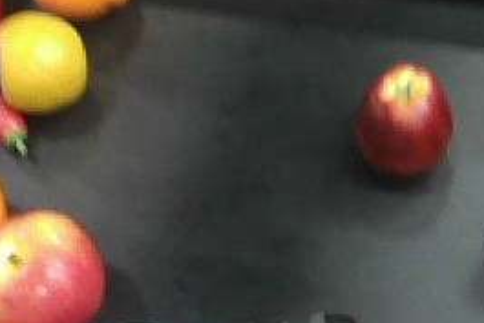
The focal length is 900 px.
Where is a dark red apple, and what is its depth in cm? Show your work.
Position in the image: (406, 115)
Endpoints: (381, 170), (430, 72)
Apparent span = √((430 − 381)² + (170 − 72)²) = 110 px
Actual span ≈ 8.3 cm
Depth = focal length × actual span ÷ apparent span = 900 × 8.3 ÷ 110 = 67.9 cm
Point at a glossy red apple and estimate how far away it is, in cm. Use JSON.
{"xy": [33, 276], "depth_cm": 62.7}
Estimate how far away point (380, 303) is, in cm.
65.9
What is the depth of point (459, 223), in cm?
68.2
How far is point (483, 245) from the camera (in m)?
0.667
